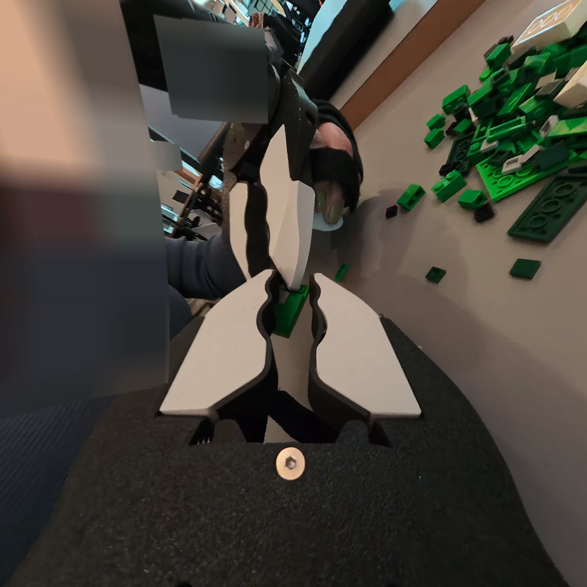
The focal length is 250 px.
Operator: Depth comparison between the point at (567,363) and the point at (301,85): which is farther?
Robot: The point at (301,85).
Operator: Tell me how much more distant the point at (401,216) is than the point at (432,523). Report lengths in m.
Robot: 0.15 metres.
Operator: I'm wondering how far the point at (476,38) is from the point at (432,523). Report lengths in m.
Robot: 0.33 metres.
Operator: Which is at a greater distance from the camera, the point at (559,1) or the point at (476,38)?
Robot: The point at (476,38).
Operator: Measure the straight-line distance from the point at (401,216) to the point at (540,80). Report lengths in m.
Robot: 0.10 metres.
